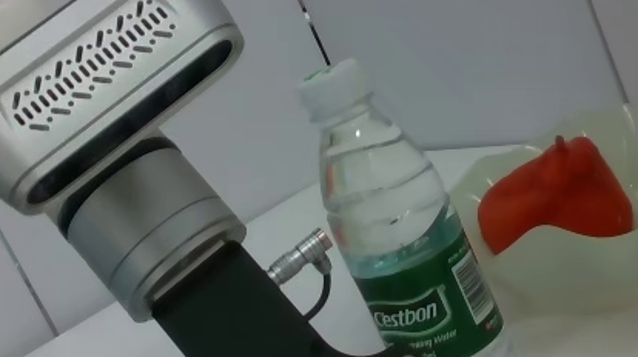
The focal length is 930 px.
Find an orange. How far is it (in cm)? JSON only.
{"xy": [555, 203], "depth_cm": 53.8}
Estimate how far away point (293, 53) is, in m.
1.070
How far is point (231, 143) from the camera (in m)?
1.046
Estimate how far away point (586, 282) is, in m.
0.478
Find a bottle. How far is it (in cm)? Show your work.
Position in the image: (407, 266)
Edges: (345, 264), (458, 214)
Apparent size = sqrt((458 - 345)**2 + (264 - 214)**2) = 124 px
Real size ~ 6.0 cm
Distance from the camera = focal length * real size / apparent size = 930 * 6.0 / 124 = 45.0 cm
